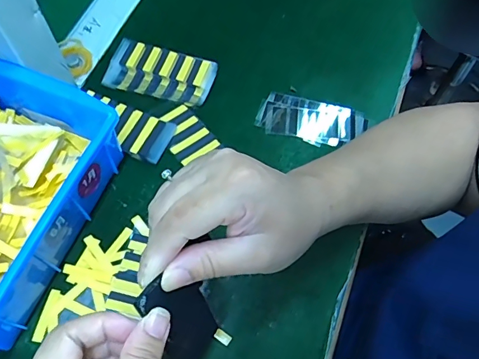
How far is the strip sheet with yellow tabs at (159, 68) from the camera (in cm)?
40.6
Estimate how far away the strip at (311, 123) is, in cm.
40.7
